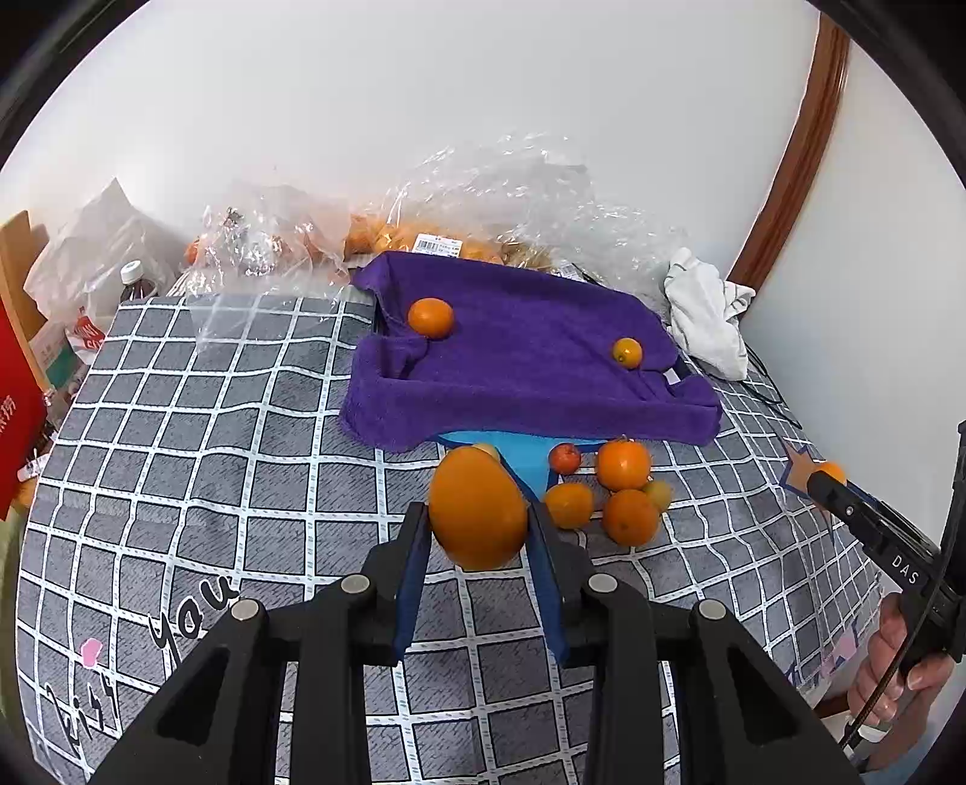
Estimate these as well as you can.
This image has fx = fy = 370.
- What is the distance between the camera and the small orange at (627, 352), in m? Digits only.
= 0.359
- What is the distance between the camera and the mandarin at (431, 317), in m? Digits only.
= 0.308
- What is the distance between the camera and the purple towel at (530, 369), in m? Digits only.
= 0.332
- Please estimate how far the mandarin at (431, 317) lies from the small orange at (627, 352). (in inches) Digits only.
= 8.0
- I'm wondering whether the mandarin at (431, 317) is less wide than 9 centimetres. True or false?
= true
